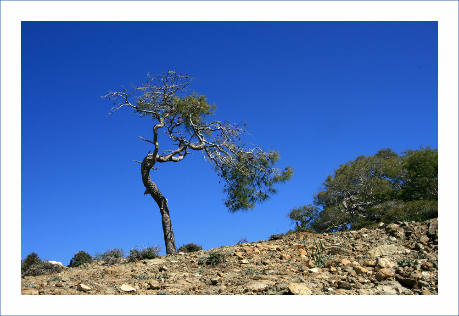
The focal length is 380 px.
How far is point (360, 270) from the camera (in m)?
8.516
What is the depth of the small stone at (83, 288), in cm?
812.5
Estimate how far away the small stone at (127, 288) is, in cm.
814.8
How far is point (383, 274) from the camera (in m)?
8.148
